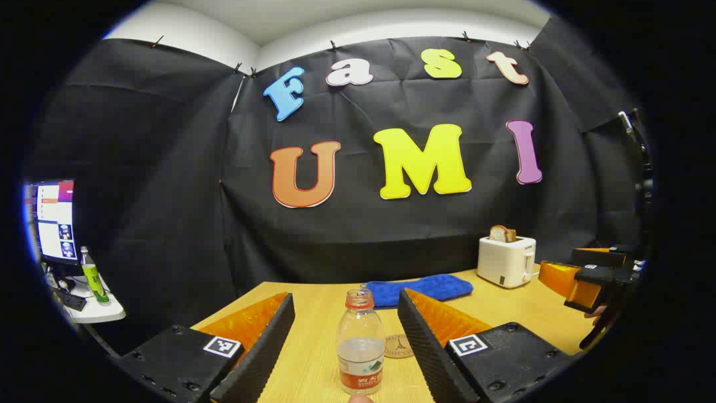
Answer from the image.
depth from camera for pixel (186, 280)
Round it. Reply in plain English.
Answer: Depth: 52 cm.
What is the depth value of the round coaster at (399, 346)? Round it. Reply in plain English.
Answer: I'd say 29 cm.
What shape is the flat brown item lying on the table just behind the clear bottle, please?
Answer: It is round, like a flat disc.
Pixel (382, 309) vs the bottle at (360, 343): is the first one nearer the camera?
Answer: Nope.
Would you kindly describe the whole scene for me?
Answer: A gripper with two jaws reaches over a light wooden table, with a clear plastic bottle standing between them. A cloth, a toaster holding bread and a flat disc are also on the table. Behind it hangs a dark backdrop decorated with colourful letters, and a screen can be seen off to the left.
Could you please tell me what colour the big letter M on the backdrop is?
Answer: Bright yellow.
